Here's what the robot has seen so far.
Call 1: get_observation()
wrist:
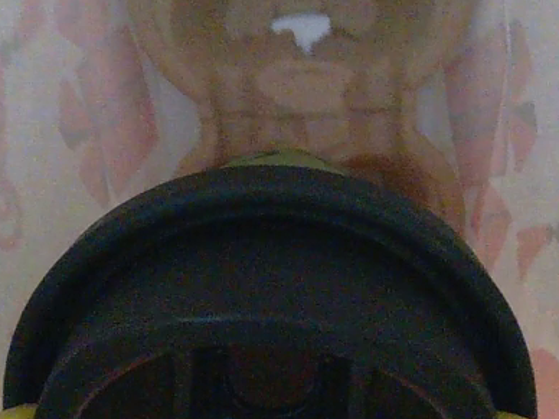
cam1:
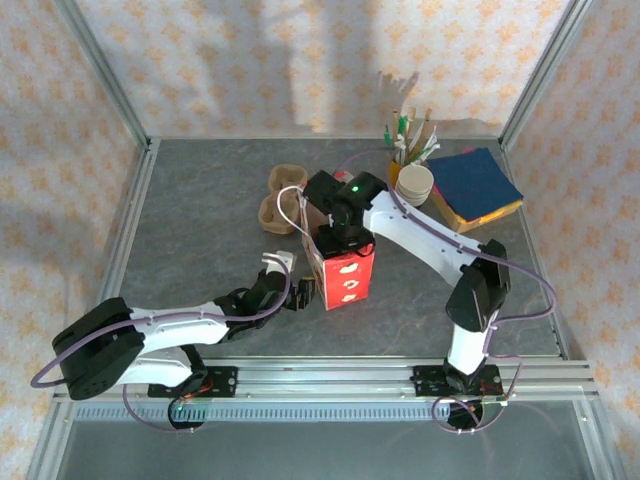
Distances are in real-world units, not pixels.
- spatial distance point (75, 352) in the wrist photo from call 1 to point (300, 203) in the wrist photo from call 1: 37 mm
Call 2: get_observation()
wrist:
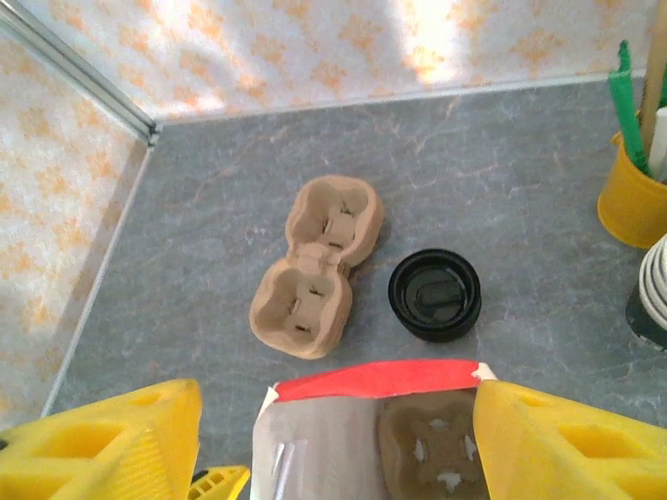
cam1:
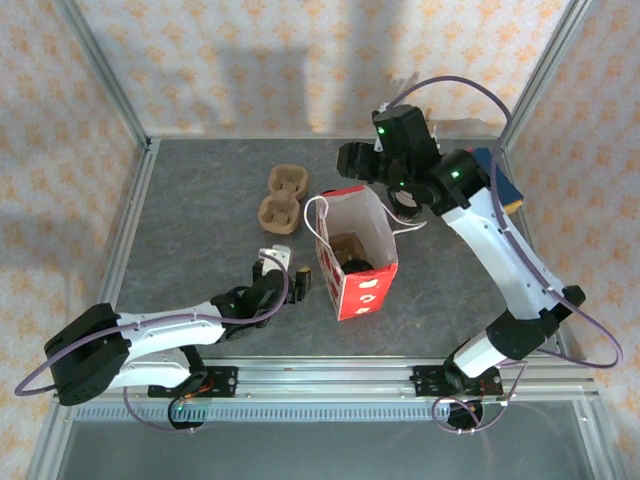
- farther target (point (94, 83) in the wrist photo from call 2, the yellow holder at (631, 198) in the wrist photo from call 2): Point (94, 83) in the wrist photo from call 2
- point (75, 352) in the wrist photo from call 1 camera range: 71 mm
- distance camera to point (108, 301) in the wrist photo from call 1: 79 mm
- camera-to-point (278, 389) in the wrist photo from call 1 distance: 83 mm
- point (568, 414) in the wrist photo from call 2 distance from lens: 73 mm
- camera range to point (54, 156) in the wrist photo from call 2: 688 mm
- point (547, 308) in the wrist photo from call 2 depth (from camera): 419 mm
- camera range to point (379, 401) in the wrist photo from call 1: 76 mm
